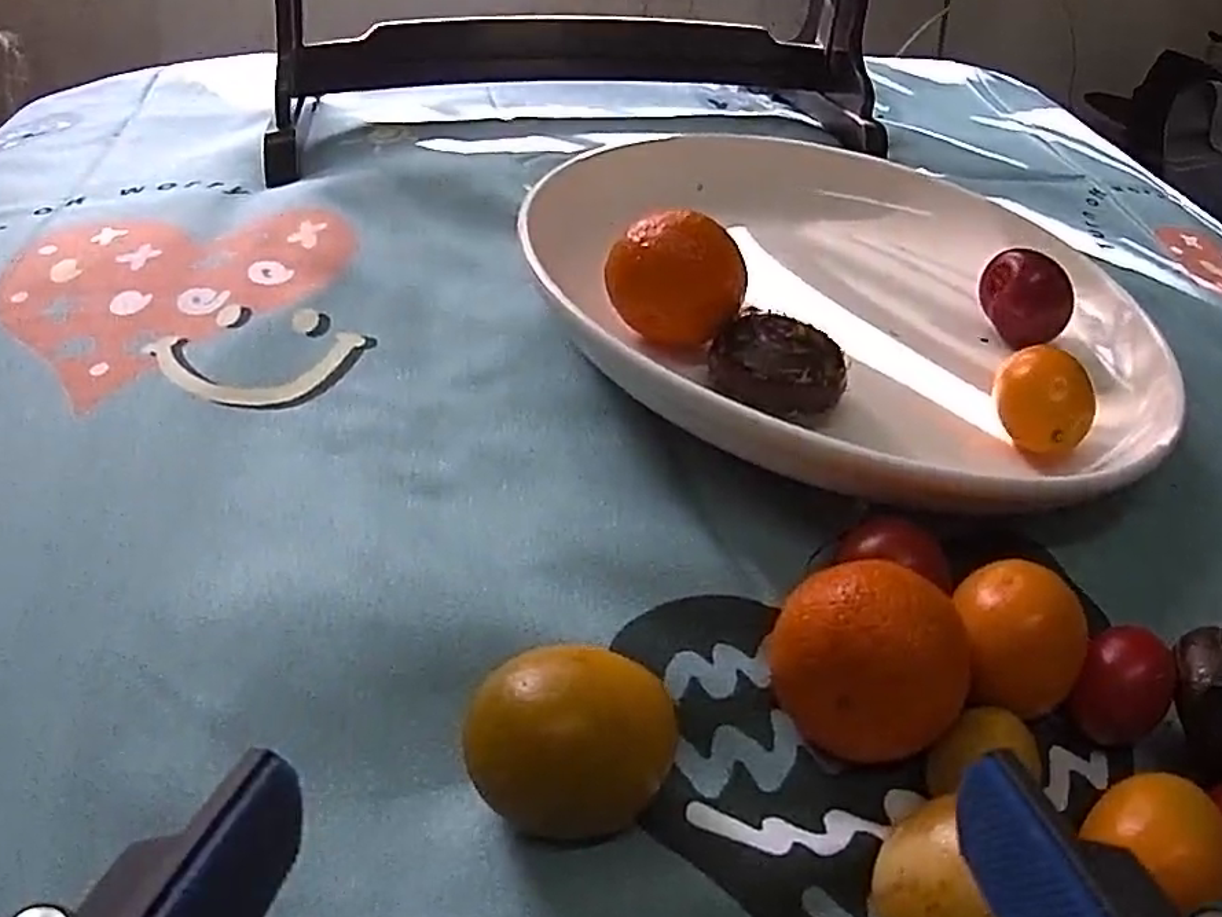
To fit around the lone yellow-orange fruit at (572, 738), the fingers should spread 0.041 m.
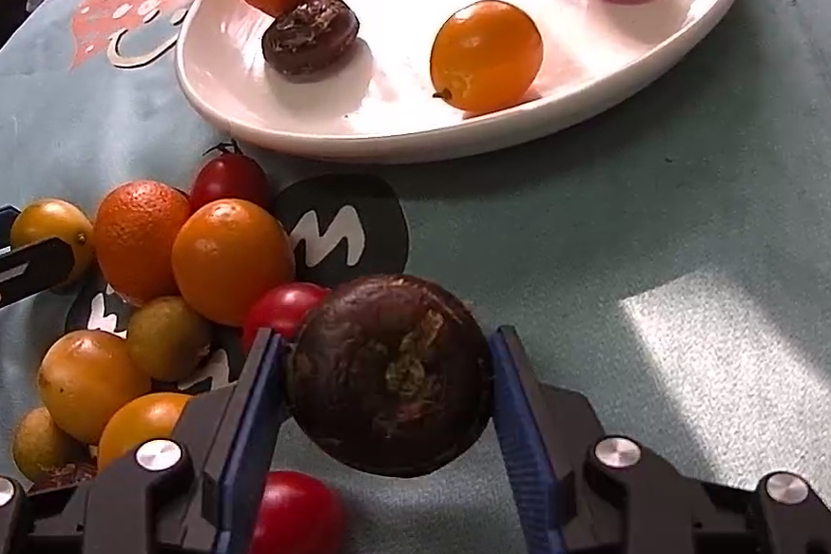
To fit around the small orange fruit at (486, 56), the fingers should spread 0.034 m.
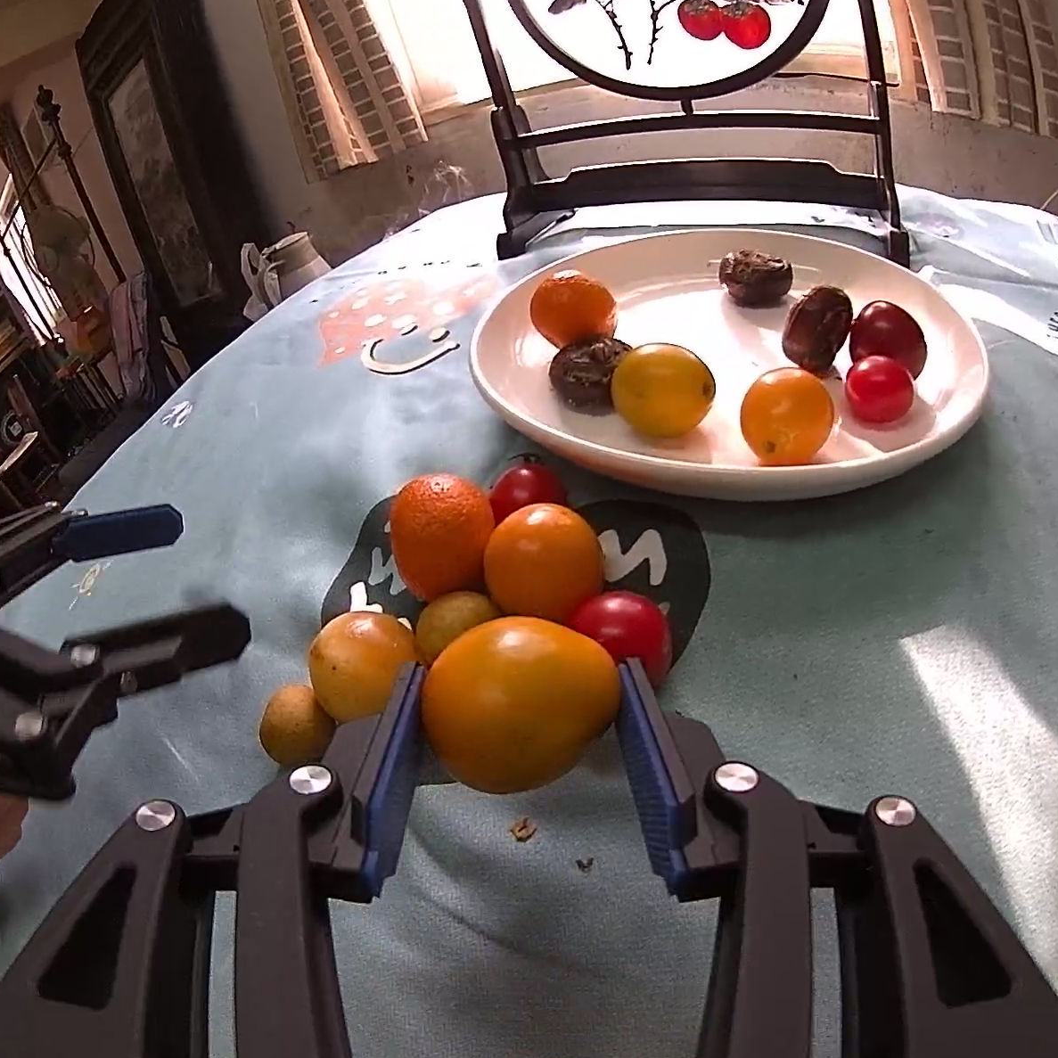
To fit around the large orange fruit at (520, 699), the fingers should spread 0.035 m.
